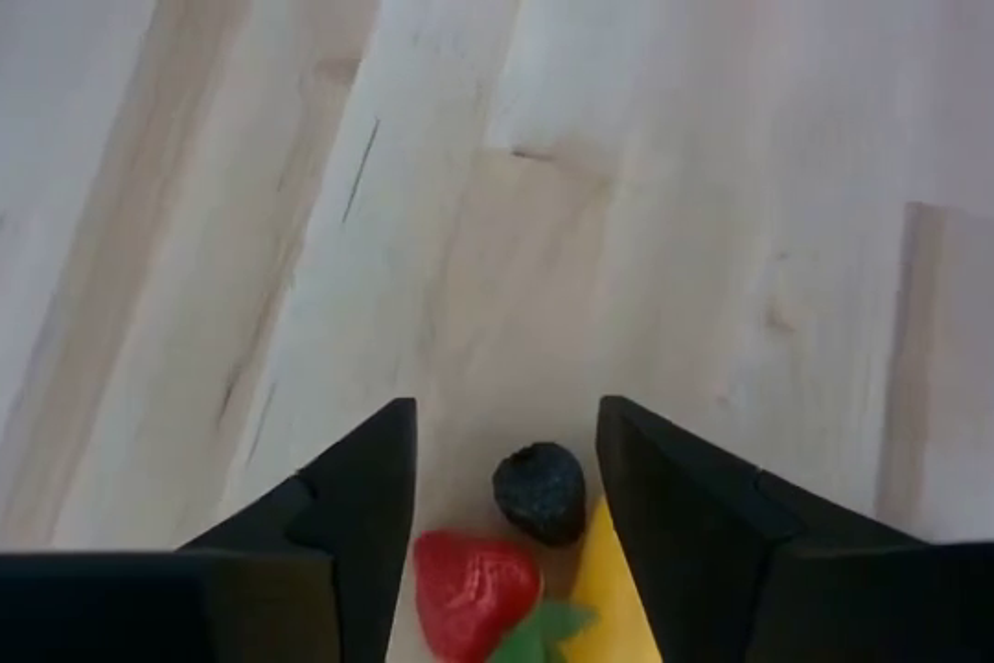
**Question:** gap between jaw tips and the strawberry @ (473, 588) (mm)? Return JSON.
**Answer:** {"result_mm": 50}

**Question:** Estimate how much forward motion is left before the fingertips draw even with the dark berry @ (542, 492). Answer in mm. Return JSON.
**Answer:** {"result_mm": 29}

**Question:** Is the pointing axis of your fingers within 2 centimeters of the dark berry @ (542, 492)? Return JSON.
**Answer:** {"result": false}

